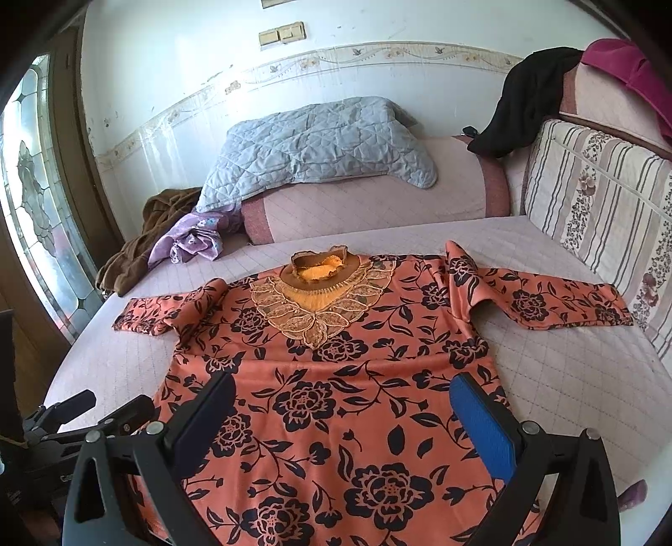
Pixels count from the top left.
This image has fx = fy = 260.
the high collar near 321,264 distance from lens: 47.3 centimeters
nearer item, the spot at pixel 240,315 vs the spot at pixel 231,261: The spot at pixel 240,315
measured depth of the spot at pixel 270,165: 57.9 centimeters
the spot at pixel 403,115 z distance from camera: 72.8 centimeters
